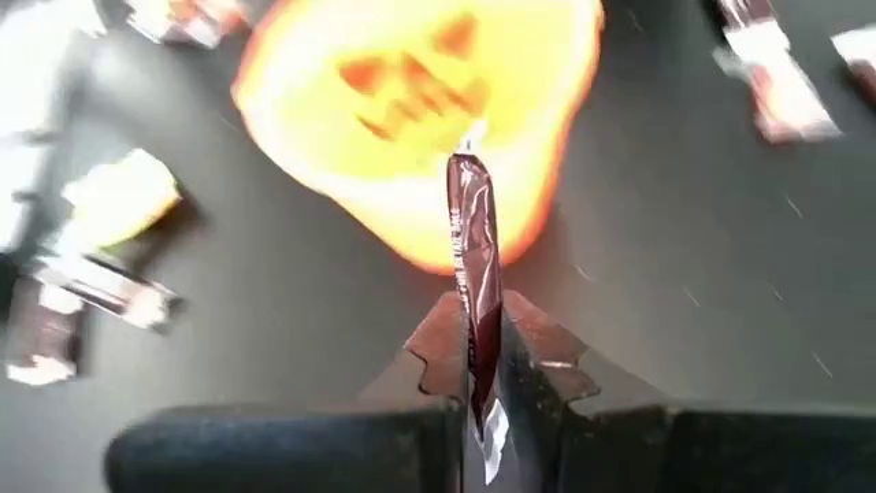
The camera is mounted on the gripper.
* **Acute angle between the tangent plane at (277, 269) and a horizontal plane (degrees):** 0
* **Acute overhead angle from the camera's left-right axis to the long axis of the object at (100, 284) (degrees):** 22
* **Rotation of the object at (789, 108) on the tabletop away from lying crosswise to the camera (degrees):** 82
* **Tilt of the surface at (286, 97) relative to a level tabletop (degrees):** 84
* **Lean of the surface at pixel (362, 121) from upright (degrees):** 8
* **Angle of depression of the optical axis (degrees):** 61
